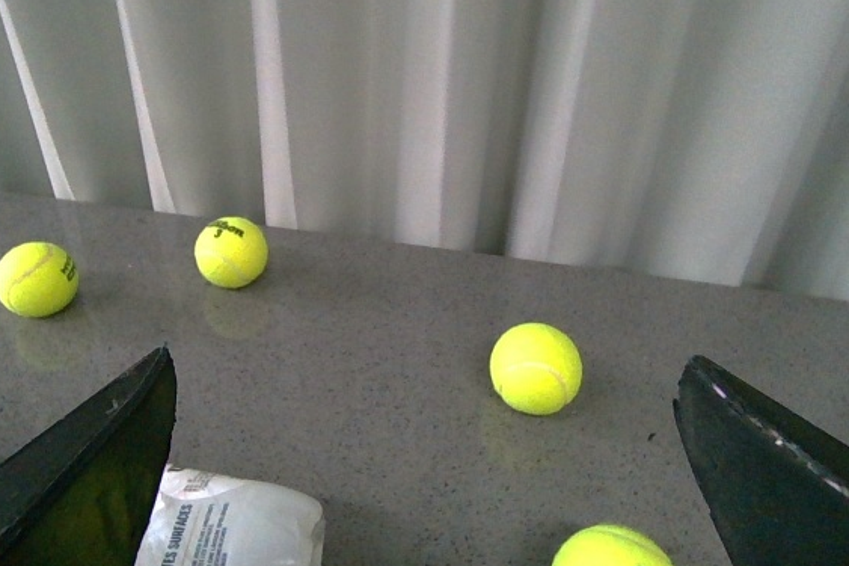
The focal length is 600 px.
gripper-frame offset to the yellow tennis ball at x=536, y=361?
right: 4.4 in, down: 8.9 in and forward: 9.9 in
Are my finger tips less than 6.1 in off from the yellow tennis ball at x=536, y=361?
no
